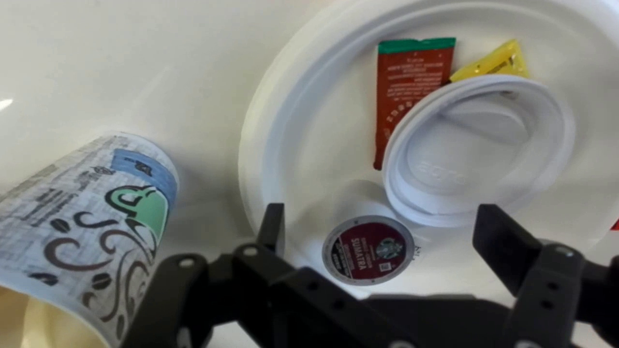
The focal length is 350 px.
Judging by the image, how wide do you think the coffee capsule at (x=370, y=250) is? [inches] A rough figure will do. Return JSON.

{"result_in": 2}

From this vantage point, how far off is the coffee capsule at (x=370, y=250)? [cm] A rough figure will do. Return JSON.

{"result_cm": 19}

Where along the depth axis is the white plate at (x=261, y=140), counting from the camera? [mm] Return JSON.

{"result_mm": 184}

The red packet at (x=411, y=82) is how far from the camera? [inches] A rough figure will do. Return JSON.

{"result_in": 7}

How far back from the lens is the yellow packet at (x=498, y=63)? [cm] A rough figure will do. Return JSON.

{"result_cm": 17}

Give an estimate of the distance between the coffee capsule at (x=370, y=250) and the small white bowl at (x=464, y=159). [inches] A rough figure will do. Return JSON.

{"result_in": 3}

